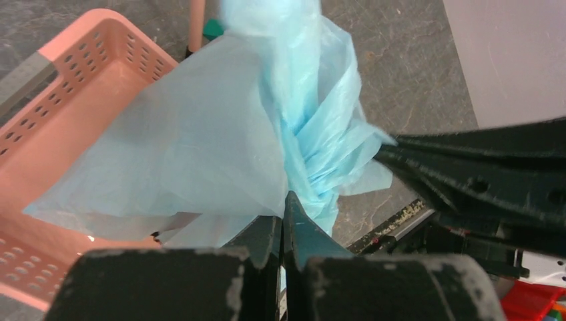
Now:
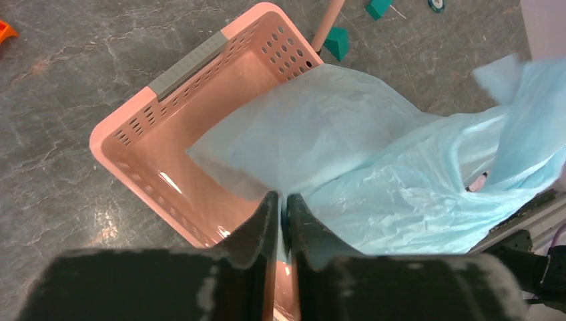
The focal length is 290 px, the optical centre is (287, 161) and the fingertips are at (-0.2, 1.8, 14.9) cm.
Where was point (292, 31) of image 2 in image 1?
[141, 39]
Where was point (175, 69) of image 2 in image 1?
out of view
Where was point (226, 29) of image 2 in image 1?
[48, 47]
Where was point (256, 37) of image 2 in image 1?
[113, 47]
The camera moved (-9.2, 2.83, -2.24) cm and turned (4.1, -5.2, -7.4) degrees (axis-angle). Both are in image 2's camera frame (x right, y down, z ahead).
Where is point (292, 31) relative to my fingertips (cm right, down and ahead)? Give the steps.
Same point in image 1: (141, 39)
Lens distortion: small
With the camera's turn undone = (141, 39) rotated by (-4.1, 5.2, 7.4) degrees = (190, 52)
Parallax in x = 190 − 292 = -102 px
Pixels from centre = 190 − 287 = -97 px
Depth = (focal length × move right − pixels from centre × move ahead) / parallax = (290 × (-9.2) − (-97) × (-2.24)) / (-102) = (-2668 − 217.28) / (-102) = -2885.28 / (-102) = 28.3 cm
Right of the camera = (x − centre x) × depth / focal length = (292 − 287) × 28.3 / 290 = 0.5 cm
Down from the camera = (y − centre y) × depth / focal length = (31 − 161) × 28.3 / 290 = -12.7 cm
From the fingertips = (right, down, depth) − fingertips = (0.5, -12.7, 28.3) − (-0.2, 1.8, 14.9) = (0.7, -14.5, 13.4) cm
Would closing now pinch that exact spot? no
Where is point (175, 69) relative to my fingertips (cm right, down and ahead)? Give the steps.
Same point in image 1: out of view, so can't triangulate
Depth by eye ≈ 23.5 cm
Right of the camera = (x − centre x) × depth / focal length = (175 − 287) × 23.5 / 290 = -9.1 cm
Down from the camera = (y − centre y) × depth / focal length = (69 − 161) × 23.5 / 290 = -7.5 cm
From the fingertips = (right, down, depth) − fingertips = (-9.1, -7.5, 23.5) − (-0.2, 1.8, 14.9) = (-8.9, -9.3, 8.6) cm
Would closing now pinch that exact spot? no
